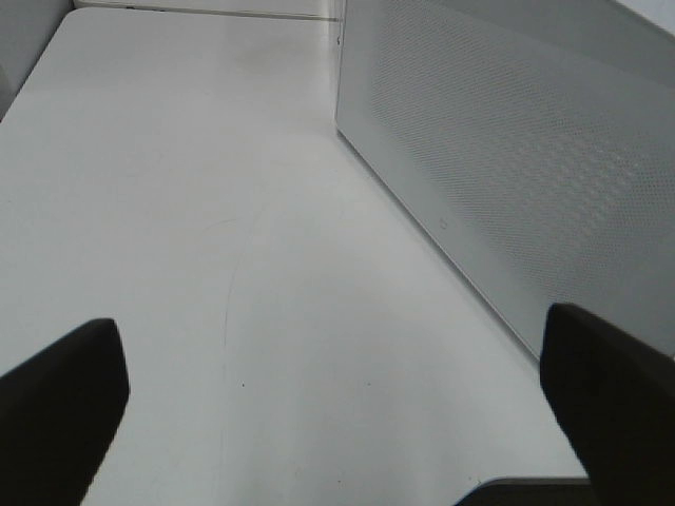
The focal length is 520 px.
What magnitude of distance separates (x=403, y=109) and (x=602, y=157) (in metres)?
0.180

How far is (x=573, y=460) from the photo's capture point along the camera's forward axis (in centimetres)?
35.6

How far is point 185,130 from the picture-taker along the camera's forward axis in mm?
538

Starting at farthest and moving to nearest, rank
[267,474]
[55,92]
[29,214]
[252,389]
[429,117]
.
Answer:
[55,92] > [29,214] > [429,117] > [252,389] > [267,474]

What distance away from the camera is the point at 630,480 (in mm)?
92

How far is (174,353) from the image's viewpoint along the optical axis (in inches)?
15.12

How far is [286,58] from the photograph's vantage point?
630 mm

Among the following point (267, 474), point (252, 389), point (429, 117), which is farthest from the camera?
point (429, 117)

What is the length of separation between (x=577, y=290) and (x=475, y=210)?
0.094 m

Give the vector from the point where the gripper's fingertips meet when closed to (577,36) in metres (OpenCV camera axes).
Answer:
(0.124, -0.131, 0.149)

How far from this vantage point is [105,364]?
11.2 cm

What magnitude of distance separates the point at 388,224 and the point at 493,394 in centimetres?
17.1

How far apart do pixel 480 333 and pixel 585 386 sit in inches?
12.48

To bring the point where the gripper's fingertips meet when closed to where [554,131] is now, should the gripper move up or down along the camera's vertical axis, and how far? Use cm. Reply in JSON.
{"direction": "up", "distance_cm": 8.9}

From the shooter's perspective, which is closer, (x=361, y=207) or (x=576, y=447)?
(x=576, y=447)

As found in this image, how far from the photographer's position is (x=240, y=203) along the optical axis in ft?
1.573

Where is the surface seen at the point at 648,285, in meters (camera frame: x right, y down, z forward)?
(0.170, 0.030, 0.285)

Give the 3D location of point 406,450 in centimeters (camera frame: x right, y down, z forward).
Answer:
(4.8, 14.8, 35.2)

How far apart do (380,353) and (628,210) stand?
0.197 meters

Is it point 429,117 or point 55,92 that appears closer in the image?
point 429,117

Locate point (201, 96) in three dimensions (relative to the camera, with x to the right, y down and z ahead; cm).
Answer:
(-14.7, -14.7, 57.5)

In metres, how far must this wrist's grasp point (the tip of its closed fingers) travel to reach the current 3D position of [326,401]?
0.264

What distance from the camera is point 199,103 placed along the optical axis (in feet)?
1.856

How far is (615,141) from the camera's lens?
0.895 feet

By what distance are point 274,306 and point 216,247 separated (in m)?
0.078

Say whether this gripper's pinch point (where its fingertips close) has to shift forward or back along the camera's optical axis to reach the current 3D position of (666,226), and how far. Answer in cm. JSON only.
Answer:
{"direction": "forward", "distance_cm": 14.3}

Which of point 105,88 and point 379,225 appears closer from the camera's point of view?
point 379,225
